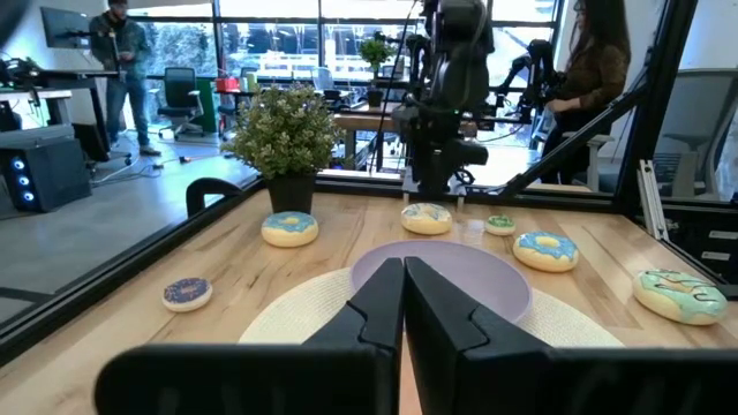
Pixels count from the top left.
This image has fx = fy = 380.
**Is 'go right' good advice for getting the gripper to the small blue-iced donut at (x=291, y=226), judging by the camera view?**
no

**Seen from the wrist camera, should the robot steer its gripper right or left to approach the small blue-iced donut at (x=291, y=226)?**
left

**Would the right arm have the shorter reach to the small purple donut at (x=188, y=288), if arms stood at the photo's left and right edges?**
no

